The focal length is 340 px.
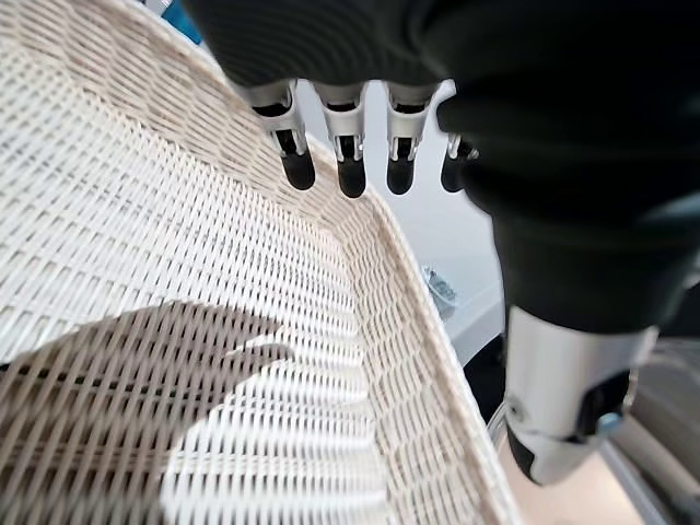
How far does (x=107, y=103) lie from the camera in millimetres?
287

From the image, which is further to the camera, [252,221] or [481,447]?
[252,221]

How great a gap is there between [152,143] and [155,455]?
25.2 centimetres

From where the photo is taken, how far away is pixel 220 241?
27.8 cm

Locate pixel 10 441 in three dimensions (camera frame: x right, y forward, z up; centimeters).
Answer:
(-14.5, 14.1, -6.6)

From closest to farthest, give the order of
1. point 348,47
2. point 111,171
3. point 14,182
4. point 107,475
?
1. point 348,47
2. point 107,475
3. point 14,182
4. point 111,171

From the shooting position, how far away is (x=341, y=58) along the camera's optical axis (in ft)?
0.227

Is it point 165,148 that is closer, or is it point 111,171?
point 111,171

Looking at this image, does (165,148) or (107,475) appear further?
(165,148)

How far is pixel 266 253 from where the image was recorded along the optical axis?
306 millimetres

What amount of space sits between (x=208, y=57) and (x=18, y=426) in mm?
285

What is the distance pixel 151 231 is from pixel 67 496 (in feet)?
0.535

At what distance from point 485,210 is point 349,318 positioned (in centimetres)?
27.9

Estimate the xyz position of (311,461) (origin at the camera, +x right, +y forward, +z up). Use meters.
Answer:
(-0.030, 0.221, -0.115)

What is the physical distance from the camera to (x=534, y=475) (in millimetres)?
85

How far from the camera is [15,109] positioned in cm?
22.9

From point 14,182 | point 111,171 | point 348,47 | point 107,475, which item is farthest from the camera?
point 111,171

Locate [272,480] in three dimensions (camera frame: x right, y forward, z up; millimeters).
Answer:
(-49, 198, -114)

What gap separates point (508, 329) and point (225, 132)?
32.4 centimetres

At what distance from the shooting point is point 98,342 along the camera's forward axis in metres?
0.185

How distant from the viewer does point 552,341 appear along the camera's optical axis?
0.062 m

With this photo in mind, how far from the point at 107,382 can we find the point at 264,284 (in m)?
0.126

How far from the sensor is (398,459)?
253 mm
